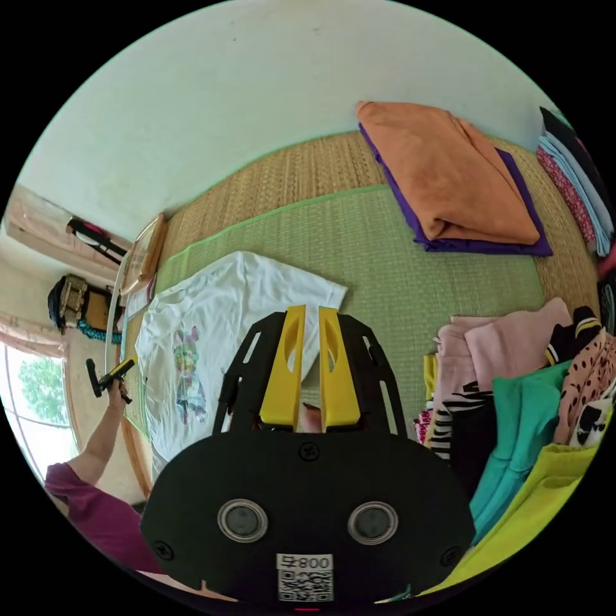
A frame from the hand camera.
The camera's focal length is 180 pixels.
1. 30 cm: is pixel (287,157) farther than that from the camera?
Yes
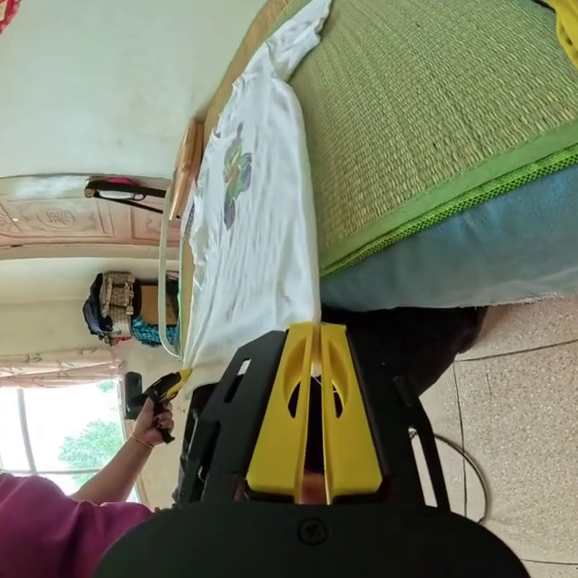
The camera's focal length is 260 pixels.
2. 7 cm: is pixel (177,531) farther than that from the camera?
No
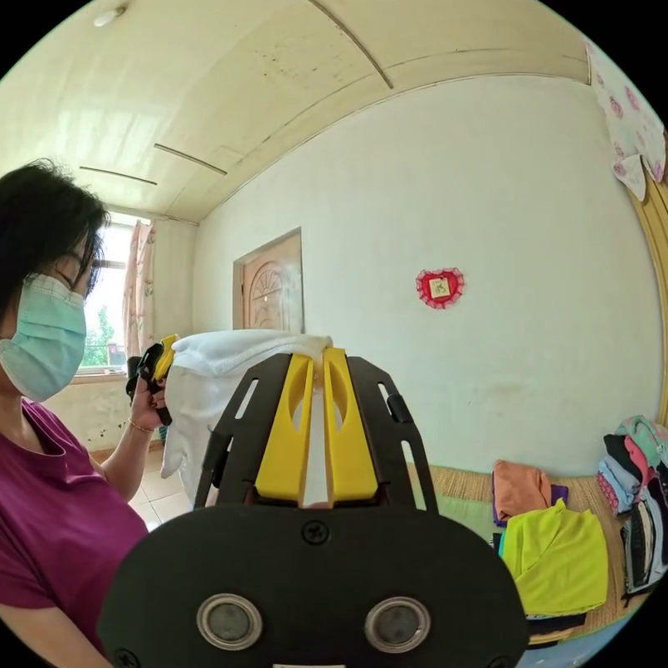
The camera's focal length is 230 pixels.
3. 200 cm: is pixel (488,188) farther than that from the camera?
No
